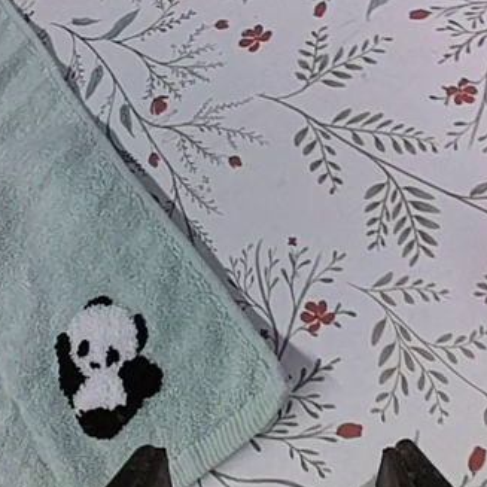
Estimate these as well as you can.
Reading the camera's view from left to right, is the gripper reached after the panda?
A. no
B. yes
B
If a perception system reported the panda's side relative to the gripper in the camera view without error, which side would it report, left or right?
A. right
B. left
B
